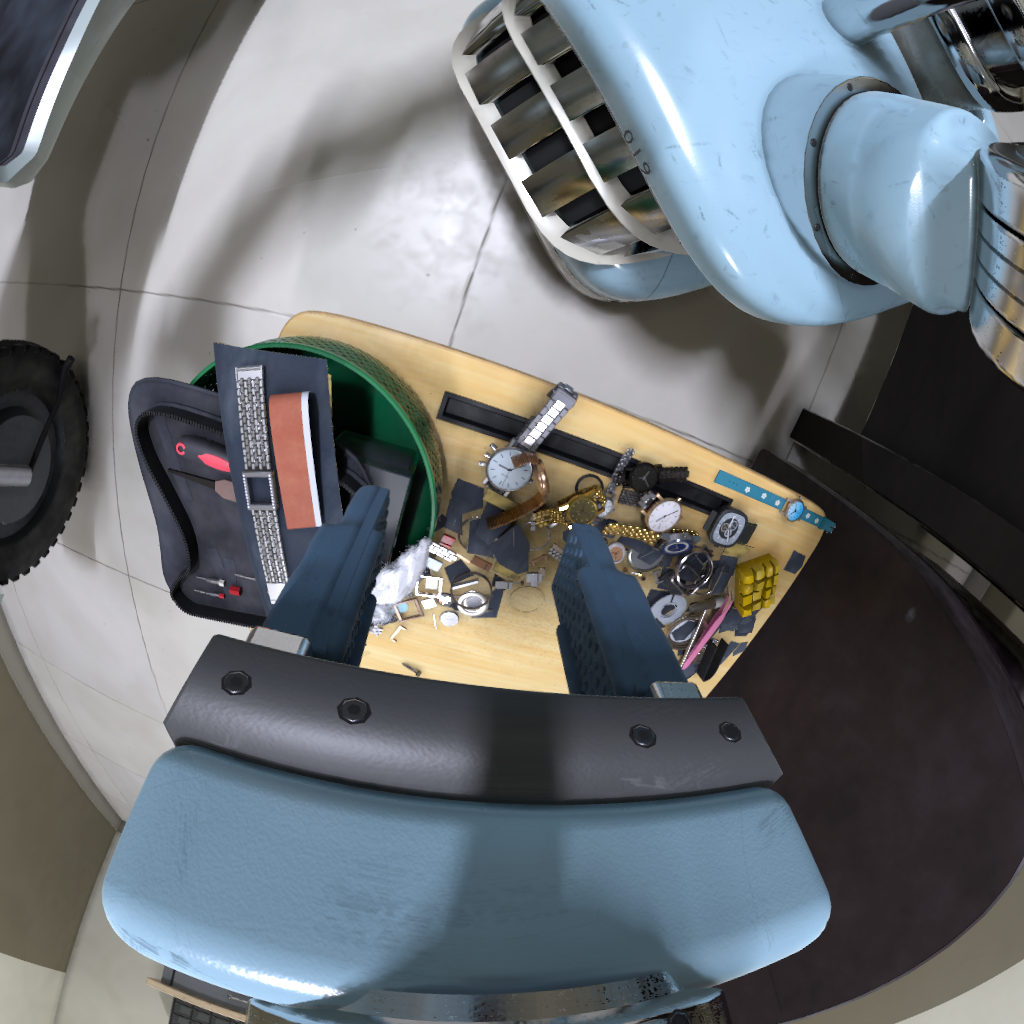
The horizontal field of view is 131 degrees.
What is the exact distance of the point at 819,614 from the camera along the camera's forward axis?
1.474ft

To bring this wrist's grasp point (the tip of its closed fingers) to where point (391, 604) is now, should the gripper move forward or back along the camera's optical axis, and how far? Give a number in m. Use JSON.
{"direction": "forward", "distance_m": 0.162}

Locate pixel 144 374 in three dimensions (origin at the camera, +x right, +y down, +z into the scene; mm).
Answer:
(-623, -233, 555)

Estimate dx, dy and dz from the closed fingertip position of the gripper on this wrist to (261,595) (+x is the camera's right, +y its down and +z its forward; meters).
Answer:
(-0.182, 0.055, 0.154)

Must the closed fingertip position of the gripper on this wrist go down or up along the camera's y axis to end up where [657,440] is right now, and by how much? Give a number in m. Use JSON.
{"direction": "up", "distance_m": 0.073}

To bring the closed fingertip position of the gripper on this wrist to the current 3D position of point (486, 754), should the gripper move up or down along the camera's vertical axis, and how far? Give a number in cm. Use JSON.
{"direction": "down", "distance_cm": 2.2}

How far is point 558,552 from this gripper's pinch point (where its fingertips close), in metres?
0.276

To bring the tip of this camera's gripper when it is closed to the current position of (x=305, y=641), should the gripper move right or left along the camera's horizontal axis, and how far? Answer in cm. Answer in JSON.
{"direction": "left", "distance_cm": 2.5}

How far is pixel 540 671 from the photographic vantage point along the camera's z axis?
497 millimetres

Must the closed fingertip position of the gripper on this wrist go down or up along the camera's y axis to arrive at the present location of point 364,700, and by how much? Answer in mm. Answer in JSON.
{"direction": "down", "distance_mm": 17}

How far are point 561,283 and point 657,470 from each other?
33.2 cm

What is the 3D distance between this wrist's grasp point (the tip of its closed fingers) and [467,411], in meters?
0.235

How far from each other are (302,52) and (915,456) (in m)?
1.056

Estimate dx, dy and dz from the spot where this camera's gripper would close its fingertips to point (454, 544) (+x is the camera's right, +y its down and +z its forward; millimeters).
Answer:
(-41, 20, 261)

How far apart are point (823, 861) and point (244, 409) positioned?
2.177ft

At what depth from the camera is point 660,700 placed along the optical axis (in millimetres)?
70

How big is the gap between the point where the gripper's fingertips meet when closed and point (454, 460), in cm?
23.4

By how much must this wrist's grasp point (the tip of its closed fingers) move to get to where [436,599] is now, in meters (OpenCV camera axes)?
(-0.063, 0.078, 0.289)

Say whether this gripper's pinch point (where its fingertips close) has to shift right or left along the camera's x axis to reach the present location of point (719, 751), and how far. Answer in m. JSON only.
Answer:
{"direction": "right", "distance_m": 0.046}

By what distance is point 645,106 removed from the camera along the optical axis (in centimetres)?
19.1
